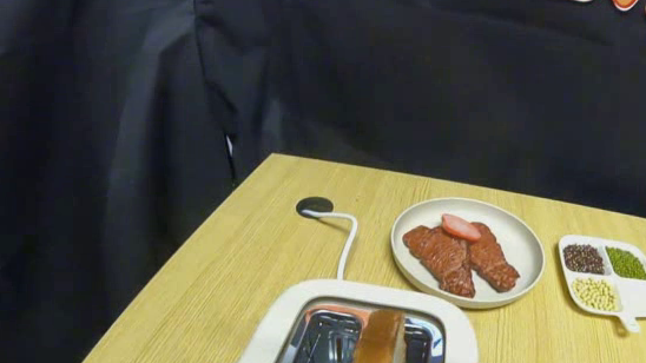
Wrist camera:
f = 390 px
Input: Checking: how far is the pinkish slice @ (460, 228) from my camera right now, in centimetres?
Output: Depth: 47.2 centimetres.
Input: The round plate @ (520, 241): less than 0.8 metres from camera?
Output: Yes.
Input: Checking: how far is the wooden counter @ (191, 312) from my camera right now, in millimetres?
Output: I'd estimate 396 millimetres.
